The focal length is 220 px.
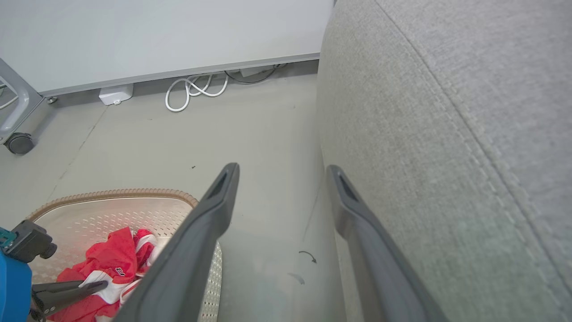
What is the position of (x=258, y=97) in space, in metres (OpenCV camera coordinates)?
(-0.078, -0.185, 0.651)

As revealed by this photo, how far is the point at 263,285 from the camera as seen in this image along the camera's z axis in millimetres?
362

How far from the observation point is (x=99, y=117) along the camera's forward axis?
26.02 inches

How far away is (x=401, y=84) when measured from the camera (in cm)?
14.0

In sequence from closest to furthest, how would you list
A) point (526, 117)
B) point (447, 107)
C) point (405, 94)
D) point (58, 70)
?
point (526, 117) < point (447, 107) < point (405, 94) < point (58, 70)

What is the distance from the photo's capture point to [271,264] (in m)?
0.382

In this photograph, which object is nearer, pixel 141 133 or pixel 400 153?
pixel 400 153

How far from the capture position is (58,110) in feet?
2.308

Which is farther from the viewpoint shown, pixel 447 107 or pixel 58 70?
pixel 58 70

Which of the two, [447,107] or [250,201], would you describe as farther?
[250,201]

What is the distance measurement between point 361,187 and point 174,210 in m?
0.282

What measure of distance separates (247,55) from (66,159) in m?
0.571

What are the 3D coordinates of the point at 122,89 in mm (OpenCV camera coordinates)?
(-518, -225, 685)

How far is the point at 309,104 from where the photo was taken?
24.19 inches

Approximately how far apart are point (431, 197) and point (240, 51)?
62.1 cm

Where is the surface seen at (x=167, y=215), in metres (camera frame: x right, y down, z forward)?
(-0.184, 0.089, 0.341)

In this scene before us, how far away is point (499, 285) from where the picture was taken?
75 millimetres

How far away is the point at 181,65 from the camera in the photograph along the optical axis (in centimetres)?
62.1

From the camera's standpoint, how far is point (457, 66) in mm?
118

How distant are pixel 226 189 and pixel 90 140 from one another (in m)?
0.738

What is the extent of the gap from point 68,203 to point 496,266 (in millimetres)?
458

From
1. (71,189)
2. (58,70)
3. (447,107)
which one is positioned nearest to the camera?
(447,107)

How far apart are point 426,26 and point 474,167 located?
109 millimetres
